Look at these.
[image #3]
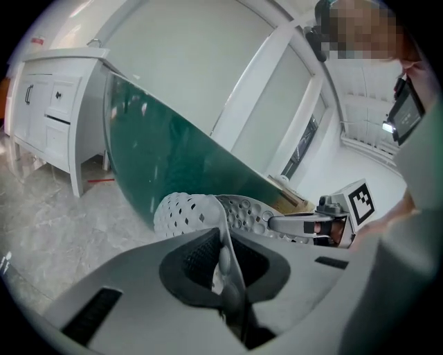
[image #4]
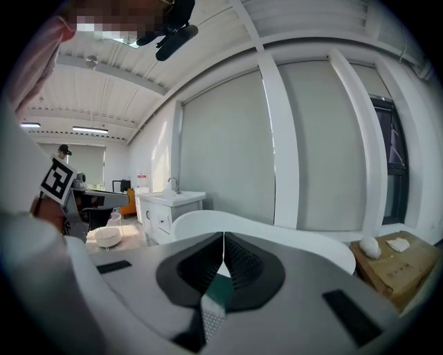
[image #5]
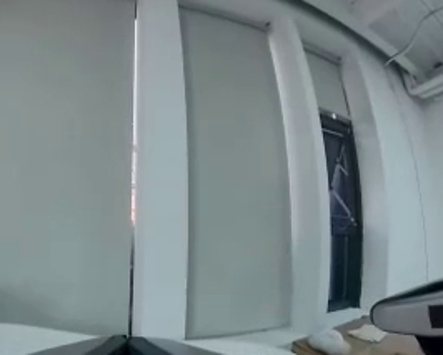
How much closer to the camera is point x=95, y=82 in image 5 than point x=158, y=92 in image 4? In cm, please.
33 cm.
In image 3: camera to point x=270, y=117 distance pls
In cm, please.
123 cm.
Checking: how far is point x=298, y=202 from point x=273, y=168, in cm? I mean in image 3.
87 cm.
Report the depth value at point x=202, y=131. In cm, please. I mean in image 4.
156 cm.
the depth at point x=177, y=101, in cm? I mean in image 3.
83 cm.
